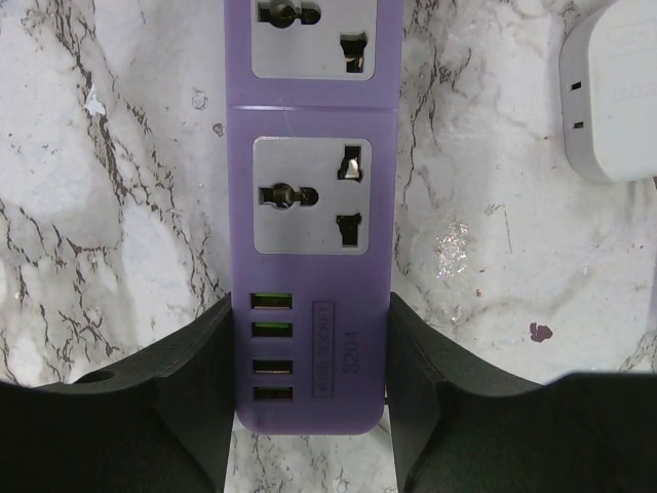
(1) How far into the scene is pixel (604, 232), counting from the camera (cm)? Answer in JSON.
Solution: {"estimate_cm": 15.0}
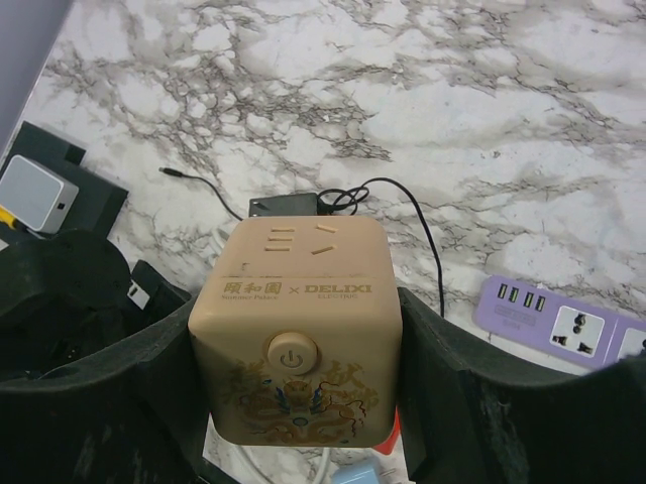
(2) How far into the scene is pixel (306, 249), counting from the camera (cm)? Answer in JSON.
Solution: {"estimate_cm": 12.4}
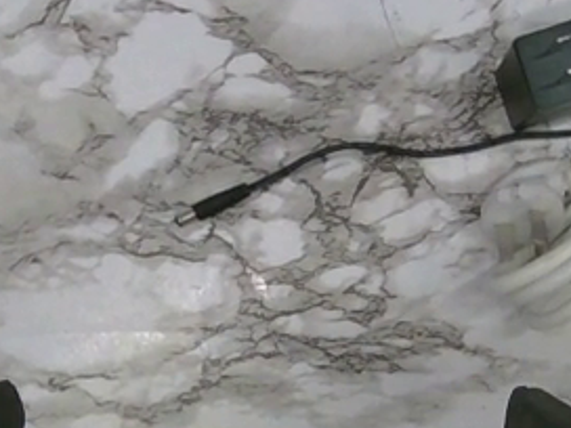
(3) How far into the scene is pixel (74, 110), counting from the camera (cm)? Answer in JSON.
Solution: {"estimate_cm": 38.3}
